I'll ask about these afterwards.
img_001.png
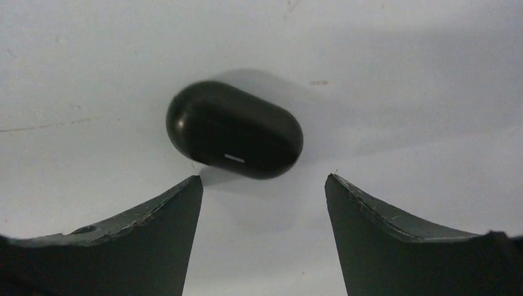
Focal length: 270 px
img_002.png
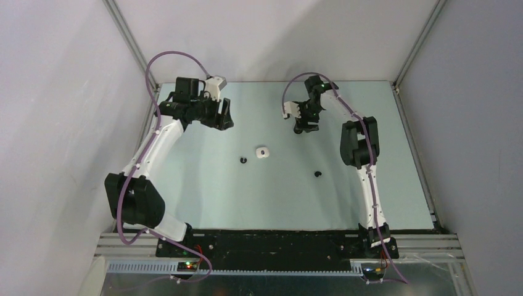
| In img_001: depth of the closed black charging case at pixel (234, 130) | 0.119 m |
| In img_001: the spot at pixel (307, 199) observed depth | 0.176 m |
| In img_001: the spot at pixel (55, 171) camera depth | 0.133 m |
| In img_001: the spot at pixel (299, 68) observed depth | 0.133 m |
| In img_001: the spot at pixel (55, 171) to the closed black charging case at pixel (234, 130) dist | 0.096 m |
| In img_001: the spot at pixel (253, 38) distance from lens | 0.122 m |
